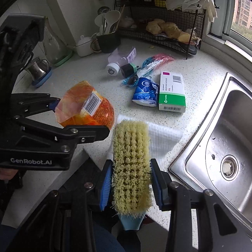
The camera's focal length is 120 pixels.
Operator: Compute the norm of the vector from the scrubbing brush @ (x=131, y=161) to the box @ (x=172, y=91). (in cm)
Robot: Approximately 19.5 centimeters.
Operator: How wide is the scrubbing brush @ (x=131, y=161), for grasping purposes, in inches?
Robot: Around 1.2 inches, I'd say.
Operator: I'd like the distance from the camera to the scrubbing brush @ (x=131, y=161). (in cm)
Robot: It's 9.6 centimeters away.
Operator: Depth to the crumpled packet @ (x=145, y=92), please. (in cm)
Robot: It's 24.4 centimeters away.
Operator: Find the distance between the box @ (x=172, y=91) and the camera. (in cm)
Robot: Somewhere near 23.1 centimeters.
